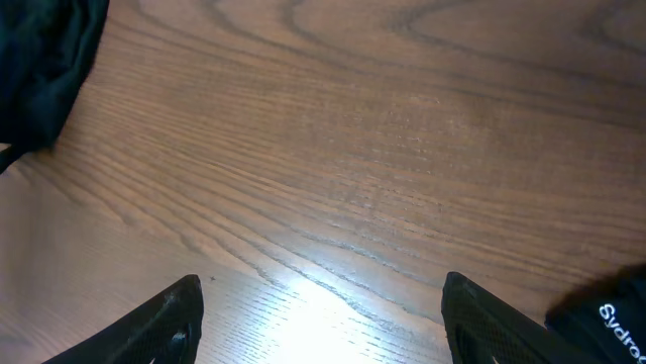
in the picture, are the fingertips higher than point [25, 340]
yes
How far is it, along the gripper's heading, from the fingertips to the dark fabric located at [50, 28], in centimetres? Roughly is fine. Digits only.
32
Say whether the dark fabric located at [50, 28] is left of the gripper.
yes
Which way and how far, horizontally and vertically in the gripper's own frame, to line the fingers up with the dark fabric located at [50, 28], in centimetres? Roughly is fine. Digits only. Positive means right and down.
(-30, -7)
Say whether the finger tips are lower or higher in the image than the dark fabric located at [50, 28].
lower
